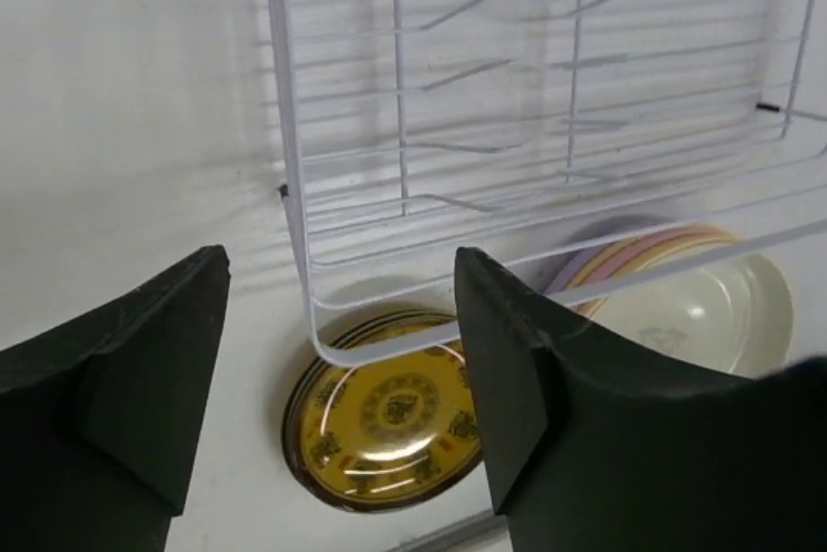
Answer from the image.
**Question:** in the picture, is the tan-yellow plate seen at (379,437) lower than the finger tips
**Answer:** yes

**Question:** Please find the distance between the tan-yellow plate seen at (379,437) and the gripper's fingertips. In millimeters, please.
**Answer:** approx 287 mm

